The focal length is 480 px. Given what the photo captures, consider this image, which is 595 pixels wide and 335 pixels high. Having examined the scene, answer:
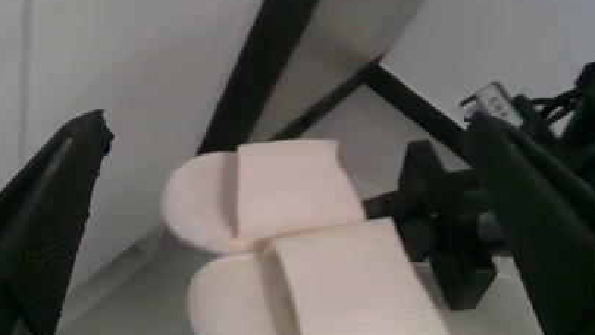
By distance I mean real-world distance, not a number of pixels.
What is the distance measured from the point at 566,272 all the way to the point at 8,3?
0.313m

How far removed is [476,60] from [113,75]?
44.08 inches

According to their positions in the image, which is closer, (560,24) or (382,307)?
(382,307)

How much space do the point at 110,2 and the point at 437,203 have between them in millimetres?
278

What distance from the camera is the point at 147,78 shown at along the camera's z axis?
452 mm

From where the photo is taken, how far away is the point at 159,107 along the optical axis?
1.646ft

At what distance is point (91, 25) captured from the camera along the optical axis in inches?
13.68

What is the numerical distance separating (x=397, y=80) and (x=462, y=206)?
1174 millimetres

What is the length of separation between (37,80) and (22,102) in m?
0.019

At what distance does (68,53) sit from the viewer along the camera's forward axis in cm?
34.1

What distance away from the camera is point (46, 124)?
0.358 metres

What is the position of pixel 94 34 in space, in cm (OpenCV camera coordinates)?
(-16.0, -10.5, 35.5)

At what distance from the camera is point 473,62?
130.9 cm

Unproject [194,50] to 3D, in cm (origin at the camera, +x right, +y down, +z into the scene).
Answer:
(-11.3, -12.6, 50.2)

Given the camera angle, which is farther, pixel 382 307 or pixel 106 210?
pixel 106 210

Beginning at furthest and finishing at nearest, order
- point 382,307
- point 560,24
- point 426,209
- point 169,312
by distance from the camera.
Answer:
point 560,24, point 169,312, point 426,209, point 382,307

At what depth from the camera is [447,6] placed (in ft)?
4.091

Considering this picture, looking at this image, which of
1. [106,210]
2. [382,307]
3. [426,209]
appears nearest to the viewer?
[382,307]

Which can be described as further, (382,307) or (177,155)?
(177,155)

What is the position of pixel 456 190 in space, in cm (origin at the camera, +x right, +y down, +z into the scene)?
(9.1, 1.3, 28.9)

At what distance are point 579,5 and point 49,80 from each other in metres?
1.187

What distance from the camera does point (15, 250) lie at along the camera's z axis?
7.8cm

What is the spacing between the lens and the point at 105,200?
0.509 metres
